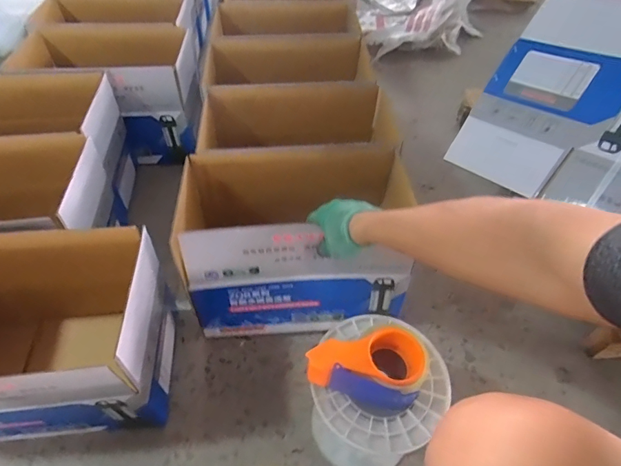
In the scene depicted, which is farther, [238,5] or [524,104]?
[238,5]

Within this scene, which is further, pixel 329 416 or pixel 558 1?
pixel 558 1

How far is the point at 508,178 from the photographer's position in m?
0.840

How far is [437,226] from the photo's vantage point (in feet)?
1.463

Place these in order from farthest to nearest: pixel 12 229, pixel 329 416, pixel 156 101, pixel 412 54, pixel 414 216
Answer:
1. pixel 412 54
2. pixel 156 101
3. pixel 12 229
4. pixel 329 416
5. pixel 414 216

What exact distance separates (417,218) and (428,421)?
0.278 metres

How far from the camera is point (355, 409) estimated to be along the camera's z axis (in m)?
0.546

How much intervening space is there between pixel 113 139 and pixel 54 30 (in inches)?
15.96

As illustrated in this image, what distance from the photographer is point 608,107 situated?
29.01 inches

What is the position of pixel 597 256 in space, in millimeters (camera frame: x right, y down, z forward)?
(207, 17, 297)

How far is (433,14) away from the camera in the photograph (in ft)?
4.982

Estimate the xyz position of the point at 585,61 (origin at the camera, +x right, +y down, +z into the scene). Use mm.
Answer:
(515, -320, 772)

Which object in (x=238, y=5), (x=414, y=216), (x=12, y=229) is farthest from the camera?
(x=238, y=5)

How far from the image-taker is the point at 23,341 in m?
0.768

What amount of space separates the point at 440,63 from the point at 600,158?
91.6cm

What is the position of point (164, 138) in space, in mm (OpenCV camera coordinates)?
(-387, -251, 1072)

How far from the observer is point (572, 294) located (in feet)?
1.099

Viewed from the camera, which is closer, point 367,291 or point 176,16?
point 367,291

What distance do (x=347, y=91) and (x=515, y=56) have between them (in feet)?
1.177

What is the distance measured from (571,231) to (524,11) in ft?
6.263

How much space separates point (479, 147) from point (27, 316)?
0.968 metres

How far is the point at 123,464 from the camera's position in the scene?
685 mm

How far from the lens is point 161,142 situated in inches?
42.98
